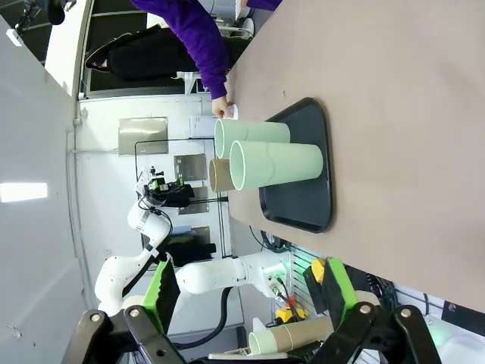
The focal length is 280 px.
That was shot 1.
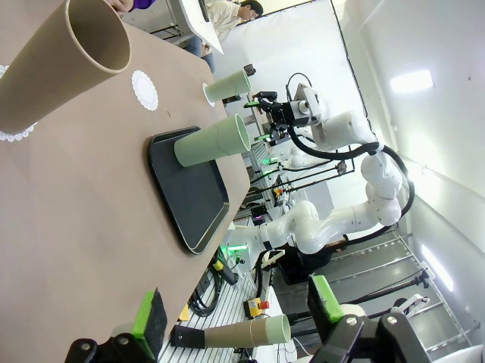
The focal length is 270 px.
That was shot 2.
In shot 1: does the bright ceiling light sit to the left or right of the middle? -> Left
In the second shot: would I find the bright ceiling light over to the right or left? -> Right
